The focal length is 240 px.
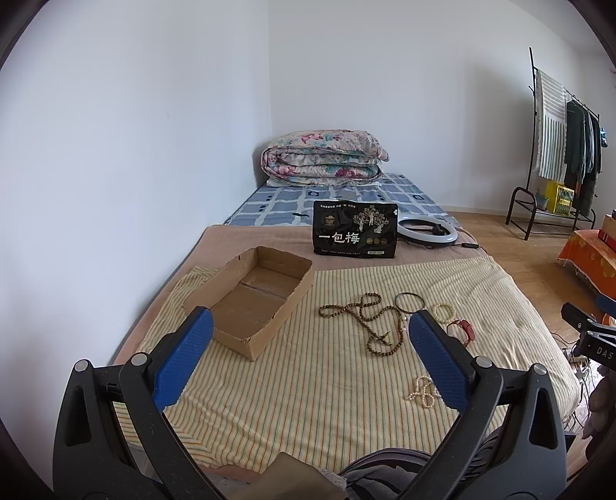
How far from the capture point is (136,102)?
0.371 meters

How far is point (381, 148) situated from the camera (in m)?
1.260

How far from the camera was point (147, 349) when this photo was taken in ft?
1.173

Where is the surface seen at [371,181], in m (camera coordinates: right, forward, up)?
(0.375, 1.364, 0.369)

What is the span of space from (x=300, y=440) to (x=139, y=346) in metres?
0.357

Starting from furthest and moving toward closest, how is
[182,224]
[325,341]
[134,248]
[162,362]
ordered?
[182,224] → [134,248] → [325,341] → [162,362]

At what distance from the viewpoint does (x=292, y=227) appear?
32.47 inches

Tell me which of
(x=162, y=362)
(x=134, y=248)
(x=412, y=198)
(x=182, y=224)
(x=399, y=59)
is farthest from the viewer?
(x=399, y=59)

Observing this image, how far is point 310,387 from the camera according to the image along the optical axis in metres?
0.322

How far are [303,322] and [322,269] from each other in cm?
19.3

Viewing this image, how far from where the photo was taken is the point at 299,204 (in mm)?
1083

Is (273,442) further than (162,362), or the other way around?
(273,442)

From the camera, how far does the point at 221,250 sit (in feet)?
2.294

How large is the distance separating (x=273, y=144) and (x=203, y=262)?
2.864 ft

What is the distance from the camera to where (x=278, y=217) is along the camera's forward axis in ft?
3.089

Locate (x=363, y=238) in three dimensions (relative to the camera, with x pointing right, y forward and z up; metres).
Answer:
(0.149, 0.640, 0.013)

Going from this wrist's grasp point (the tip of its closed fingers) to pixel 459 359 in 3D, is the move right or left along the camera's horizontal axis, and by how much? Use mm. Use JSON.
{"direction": "right", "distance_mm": 56}

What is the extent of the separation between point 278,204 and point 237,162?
0.958 ft

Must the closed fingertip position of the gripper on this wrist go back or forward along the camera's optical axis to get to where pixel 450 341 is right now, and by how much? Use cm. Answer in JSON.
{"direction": "back", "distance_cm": 5.3}

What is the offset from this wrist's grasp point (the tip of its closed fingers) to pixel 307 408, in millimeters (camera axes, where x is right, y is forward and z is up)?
(-1, 157, -208)

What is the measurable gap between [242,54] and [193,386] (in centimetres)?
139.1

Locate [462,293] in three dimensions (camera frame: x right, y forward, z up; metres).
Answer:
(0.374, 0.481, -0.123)

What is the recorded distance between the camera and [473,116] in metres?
1.433

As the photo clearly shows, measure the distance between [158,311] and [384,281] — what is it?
0.540m

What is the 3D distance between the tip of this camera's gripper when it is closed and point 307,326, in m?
0.331

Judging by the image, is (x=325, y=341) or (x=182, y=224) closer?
(x=325, y=341)
